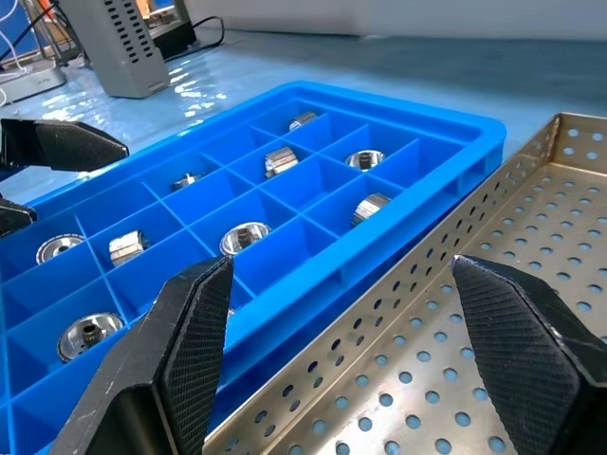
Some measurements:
I need to know: is the surface at (583, 245) over 0.085 m from the camera? Answer yes or no. Yes
Depth estimate for the surface at (531, 178), please. About 0.242 m
Let me know the depth of the surface at (514, 396). About 0.073 m
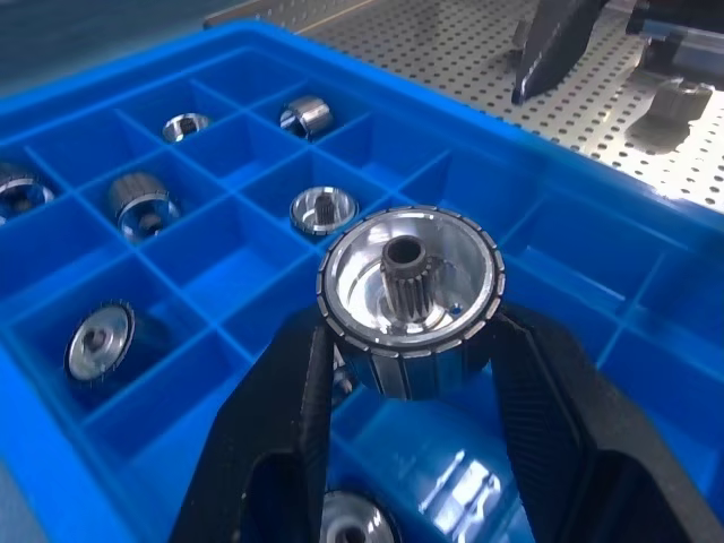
I need to know: is the surface at (496, 216) over 0.1 m from the camera? Answer yes or no. Yes
Depth estimate for the surface at (313, 165), please. About 0.236 m
Let me know the depth of the surface at (397, 293). About 0.092 m
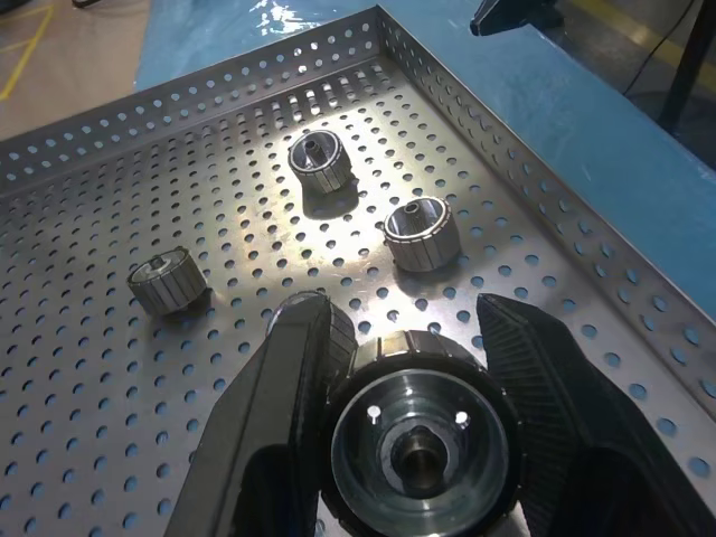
I need to know: is the surface at (454, 119) over 0.7 m from the camera? Answer yes or no. No
Depth estimate for the surface at (182, 378), please. About 0.211 m
Let me know the depth of the surface at (222, 454). About 0.061 m
